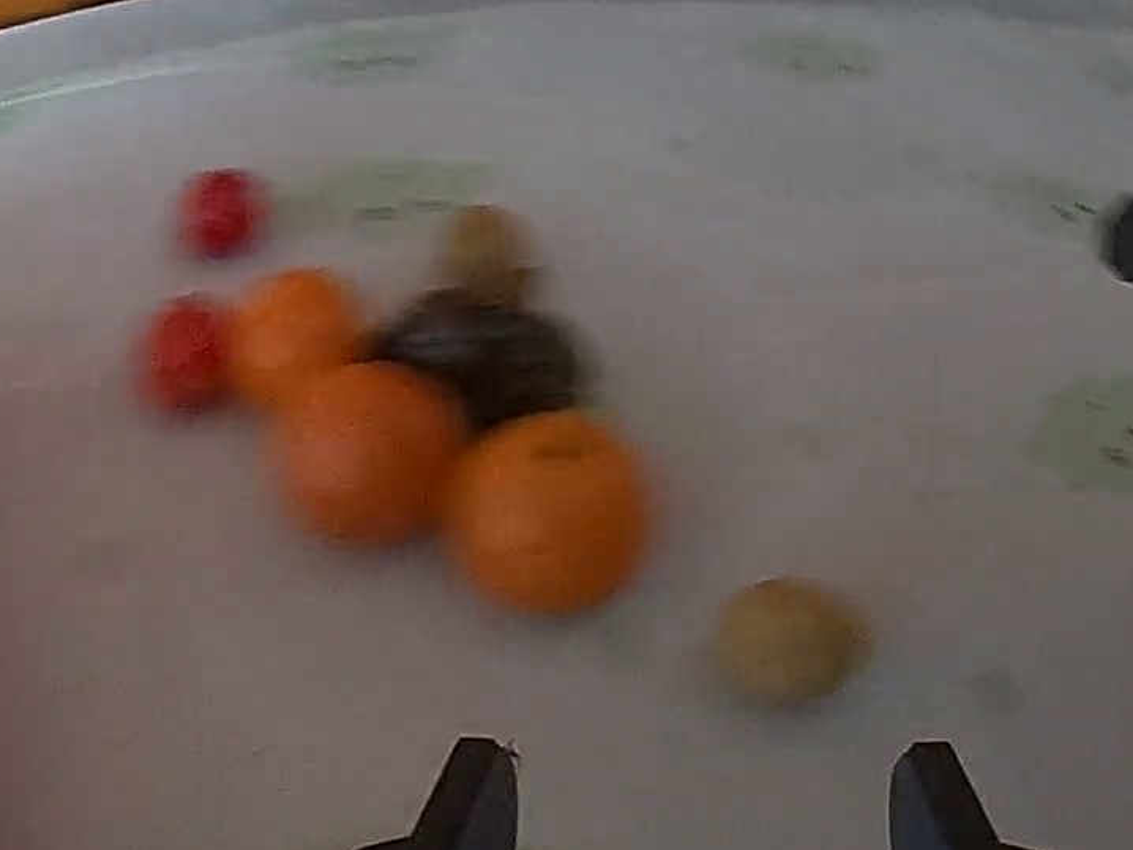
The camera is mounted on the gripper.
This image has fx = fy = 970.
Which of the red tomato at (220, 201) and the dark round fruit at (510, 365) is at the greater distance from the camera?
red tomato
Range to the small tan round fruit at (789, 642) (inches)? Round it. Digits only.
8
